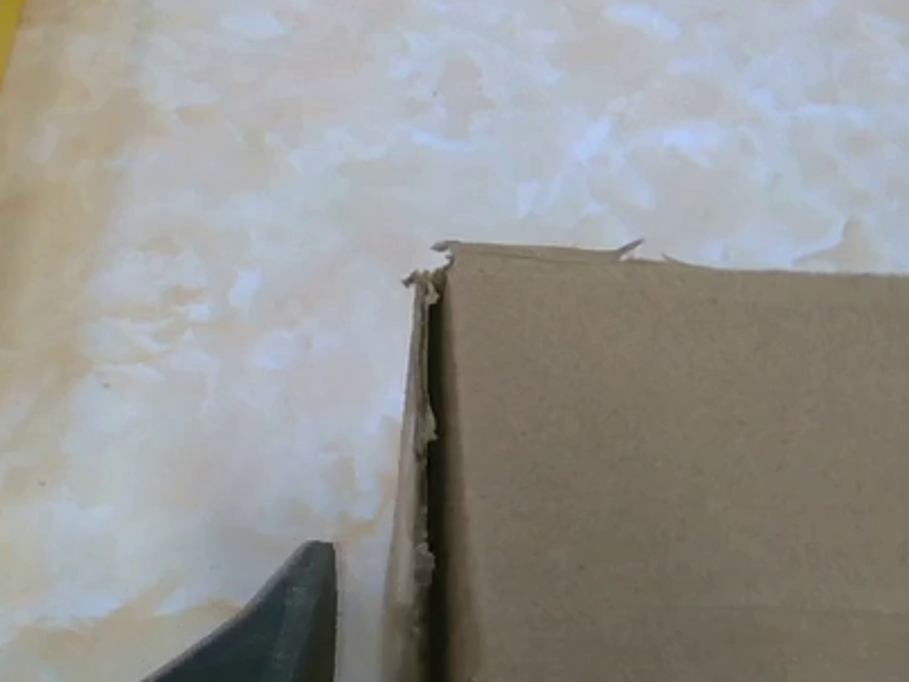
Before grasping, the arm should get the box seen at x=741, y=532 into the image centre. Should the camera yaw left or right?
Right.

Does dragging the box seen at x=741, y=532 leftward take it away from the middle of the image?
No.

